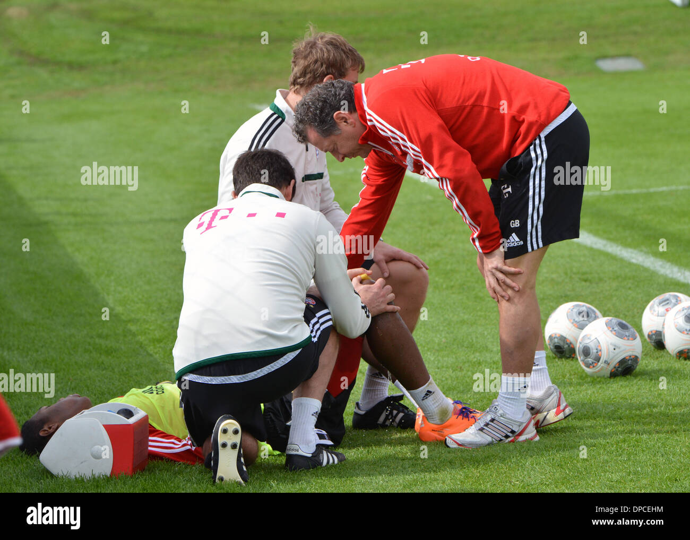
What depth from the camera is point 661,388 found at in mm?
8734

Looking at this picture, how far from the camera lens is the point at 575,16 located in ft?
178

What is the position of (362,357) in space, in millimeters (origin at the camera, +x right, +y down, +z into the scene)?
(85, 432, 8109)

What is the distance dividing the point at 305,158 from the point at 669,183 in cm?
1199

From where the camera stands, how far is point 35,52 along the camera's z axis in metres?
51.9

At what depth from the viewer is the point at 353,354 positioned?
298 inches

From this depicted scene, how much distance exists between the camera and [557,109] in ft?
22.9

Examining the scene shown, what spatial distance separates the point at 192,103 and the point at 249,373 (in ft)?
108

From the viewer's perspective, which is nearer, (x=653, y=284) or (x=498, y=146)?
(x=498, y=146)

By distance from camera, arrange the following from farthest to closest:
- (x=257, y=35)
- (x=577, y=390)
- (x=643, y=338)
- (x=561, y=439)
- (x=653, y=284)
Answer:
(x=257, y=35), (x=653, y=284), (x=643, y=338), (x=577, y=390), (x=561, y=439)

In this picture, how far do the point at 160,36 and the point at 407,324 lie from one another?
155 ft

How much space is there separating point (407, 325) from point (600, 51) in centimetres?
3905

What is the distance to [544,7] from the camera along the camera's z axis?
56625mm

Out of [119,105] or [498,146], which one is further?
[119,105]

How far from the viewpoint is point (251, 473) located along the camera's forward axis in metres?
6.62

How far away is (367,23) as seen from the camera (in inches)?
2156

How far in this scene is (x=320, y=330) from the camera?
684 centimetres

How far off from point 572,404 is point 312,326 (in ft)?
7.14

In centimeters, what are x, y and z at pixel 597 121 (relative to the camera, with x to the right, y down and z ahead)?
(452, -265, 2939)

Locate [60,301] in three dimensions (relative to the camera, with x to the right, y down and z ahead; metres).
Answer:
(-2.24, 0.25, 12.99)

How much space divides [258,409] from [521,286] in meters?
1.36
